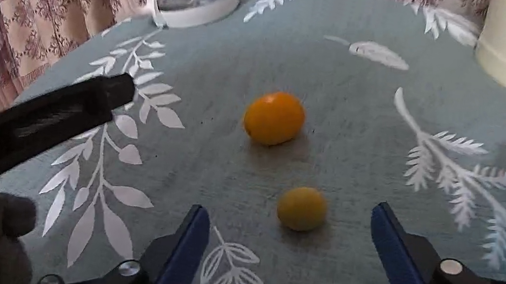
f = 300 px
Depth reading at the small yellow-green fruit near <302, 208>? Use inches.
6.4
